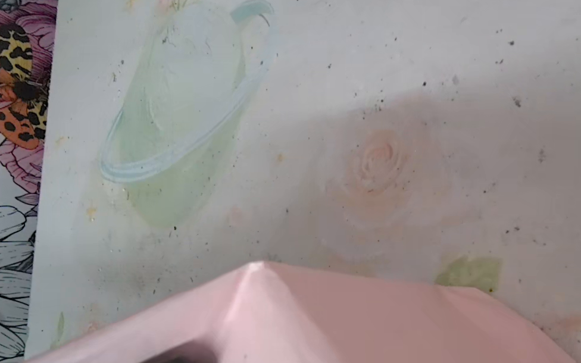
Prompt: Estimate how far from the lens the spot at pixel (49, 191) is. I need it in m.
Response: 0.613 metres, roughly.

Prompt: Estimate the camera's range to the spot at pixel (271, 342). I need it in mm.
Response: Around 101 millimetres.

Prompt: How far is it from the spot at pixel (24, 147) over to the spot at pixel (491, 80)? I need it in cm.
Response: That's roughly 67.0 centimetres.

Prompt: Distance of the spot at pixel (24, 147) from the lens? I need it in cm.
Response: It's about 69.4 centimetres away.

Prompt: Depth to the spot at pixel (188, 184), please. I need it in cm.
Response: Estimated at 39.5 centimetres.

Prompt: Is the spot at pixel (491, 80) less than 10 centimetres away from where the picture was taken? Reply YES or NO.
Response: NO

